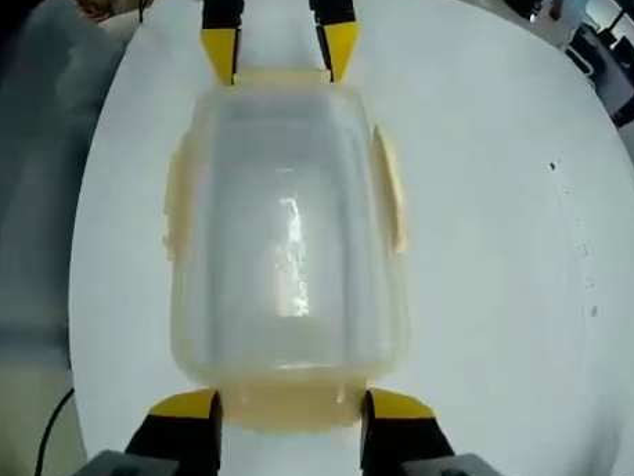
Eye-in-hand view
depth excess of point [157, 191] over point [230, 42] (centimetres): 9
range to point [374, 43] (centimetres): 33
viewer distance to point [85, 353] (centimetres): 18
